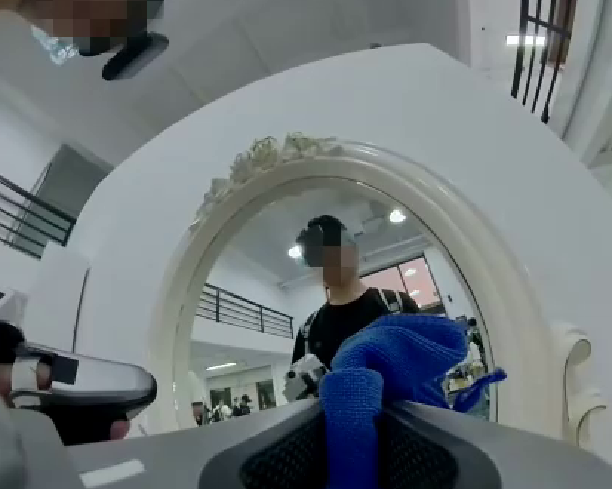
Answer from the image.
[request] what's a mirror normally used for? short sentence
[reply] It's normally used for looking at your own reflection.
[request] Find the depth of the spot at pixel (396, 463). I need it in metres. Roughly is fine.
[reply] 0.06
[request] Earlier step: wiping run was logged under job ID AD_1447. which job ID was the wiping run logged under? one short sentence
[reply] The wiping run was logged under job ID AD_1447.
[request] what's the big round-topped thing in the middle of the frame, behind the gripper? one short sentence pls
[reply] It's a mirror with an ornate cream-white frame.
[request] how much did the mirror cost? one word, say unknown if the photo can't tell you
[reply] Unknown
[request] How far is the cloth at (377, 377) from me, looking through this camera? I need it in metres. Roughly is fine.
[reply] 0.08
